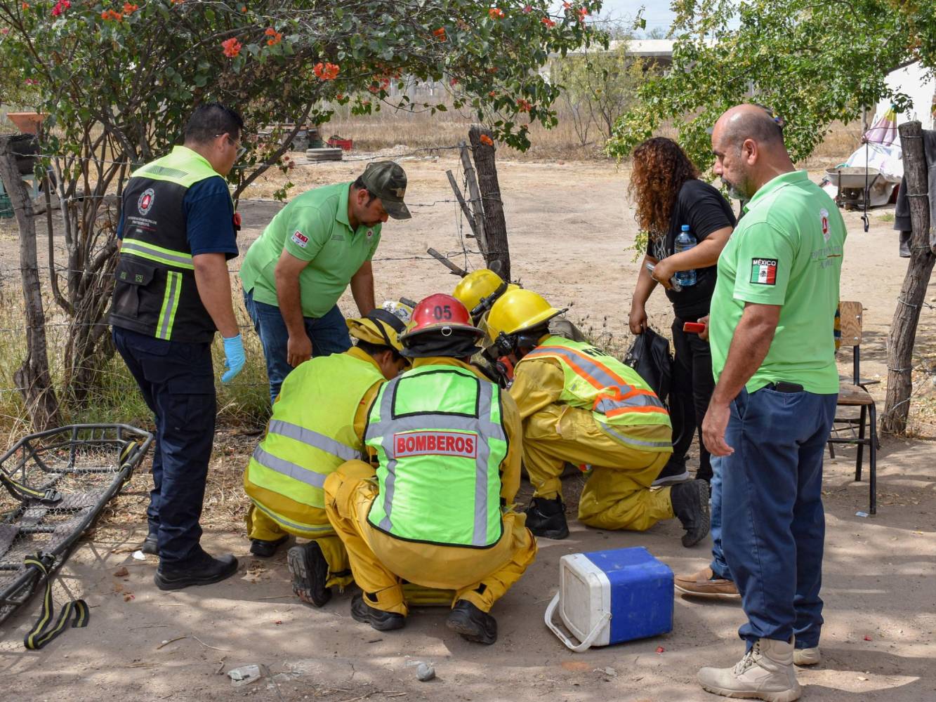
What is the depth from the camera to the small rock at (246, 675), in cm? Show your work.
Edge pixels: (228, 677), (261, 669)
Physical size across the line of sight ≈ 12.0 cm
Size in pixels = √((261 − 228)² + (677 − 669)²) = 34 px
Focal length ≈ 950 px
Depth = focal length × physical size / size in pixels = 950 × 12.0 / 34 = 335.3 cm
